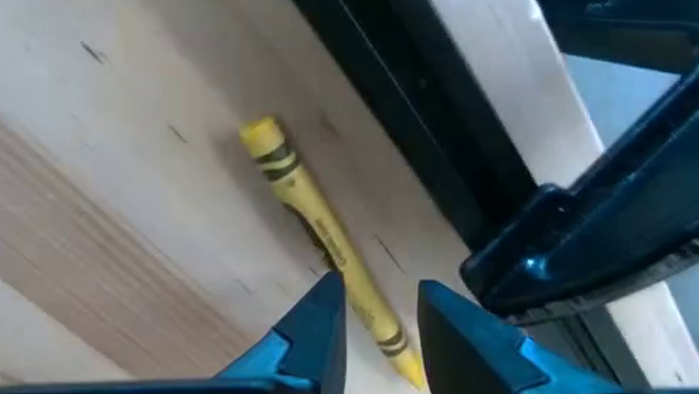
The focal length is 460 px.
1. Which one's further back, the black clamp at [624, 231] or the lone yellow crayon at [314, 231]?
The lone yellow crayon
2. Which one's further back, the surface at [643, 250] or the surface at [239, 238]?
The surface at [239, 238]
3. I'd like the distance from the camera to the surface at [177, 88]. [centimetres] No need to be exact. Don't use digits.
Ten centimetres
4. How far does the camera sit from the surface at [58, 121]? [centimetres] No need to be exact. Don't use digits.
Ten centimetres
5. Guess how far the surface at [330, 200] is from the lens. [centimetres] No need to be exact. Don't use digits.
Twelve centimetres
